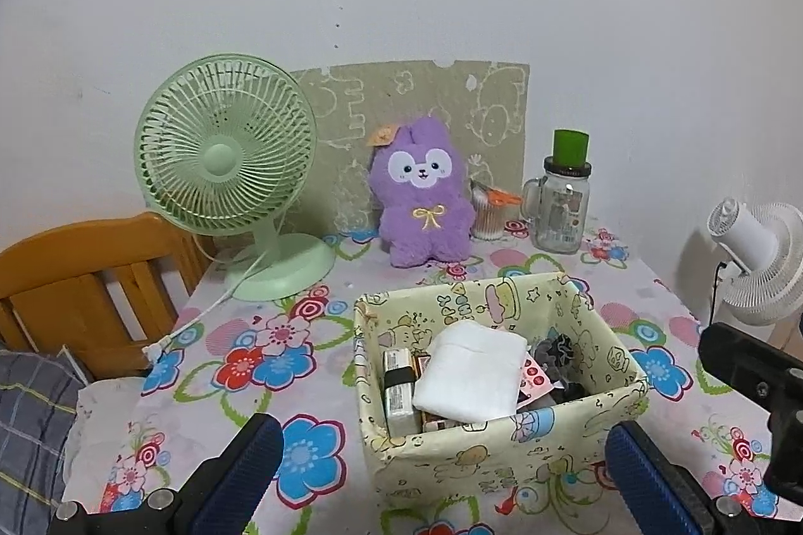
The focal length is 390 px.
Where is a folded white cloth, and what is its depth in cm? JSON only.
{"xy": [473, 376], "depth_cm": 27.0}
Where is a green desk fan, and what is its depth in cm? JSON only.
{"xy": [226, 160], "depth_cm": 33.7}
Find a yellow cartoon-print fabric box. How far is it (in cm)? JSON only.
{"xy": [500, 452], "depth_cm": 22.7}
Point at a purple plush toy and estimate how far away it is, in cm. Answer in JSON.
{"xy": [421, 199], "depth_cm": 52.1}
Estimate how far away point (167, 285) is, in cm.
62.9
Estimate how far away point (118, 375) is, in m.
0.67
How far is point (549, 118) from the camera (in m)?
0.59
